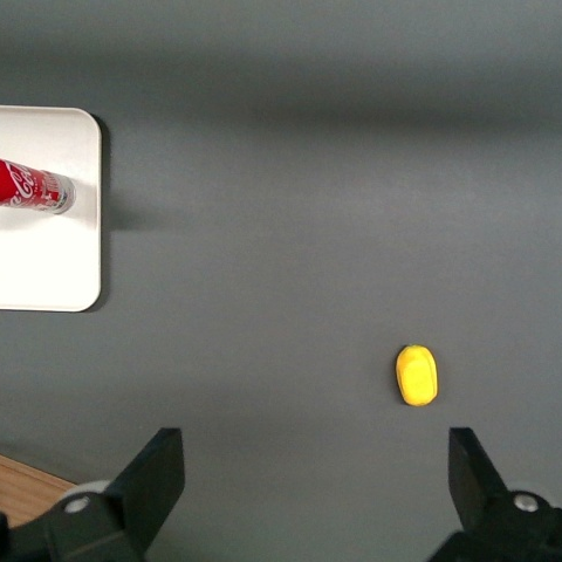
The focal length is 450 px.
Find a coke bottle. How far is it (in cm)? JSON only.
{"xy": [16, 186], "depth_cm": 49.1}
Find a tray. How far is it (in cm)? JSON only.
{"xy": [29, 259], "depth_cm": 60.0}
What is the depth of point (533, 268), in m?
0.611
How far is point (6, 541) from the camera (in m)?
0.093
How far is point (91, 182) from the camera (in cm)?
59.4
